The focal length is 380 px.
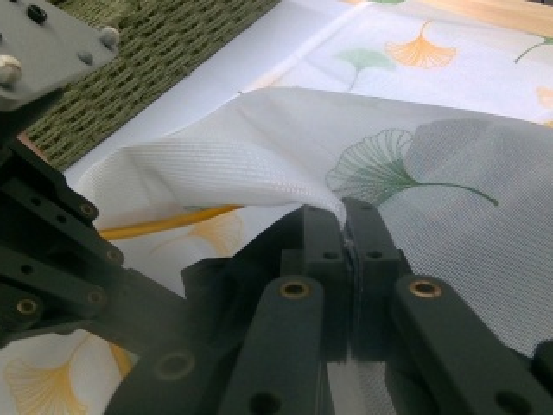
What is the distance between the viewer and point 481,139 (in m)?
0.21

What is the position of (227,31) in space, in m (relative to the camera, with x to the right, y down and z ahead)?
(-0.046, -0.165, 0.356)

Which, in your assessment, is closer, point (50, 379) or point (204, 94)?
point (50, 379)

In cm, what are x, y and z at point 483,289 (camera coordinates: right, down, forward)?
(9.7, 3.8, 16.8)

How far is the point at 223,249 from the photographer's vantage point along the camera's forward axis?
23.2 cm

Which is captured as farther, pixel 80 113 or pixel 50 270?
pixel 80 113

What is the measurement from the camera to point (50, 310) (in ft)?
0.45

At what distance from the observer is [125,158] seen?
0.612 feet

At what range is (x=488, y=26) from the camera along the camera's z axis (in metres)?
0.29

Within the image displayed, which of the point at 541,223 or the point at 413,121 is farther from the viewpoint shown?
the point at 413,121

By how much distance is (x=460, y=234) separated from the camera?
18.2 cm

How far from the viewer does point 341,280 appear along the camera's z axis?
3.21 inches

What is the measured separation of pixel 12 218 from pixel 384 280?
128mm

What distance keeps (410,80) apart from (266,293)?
0.839 ft

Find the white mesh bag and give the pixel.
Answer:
(476, 215)

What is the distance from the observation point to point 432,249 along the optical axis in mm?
180

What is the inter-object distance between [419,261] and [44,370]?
21.9 cm
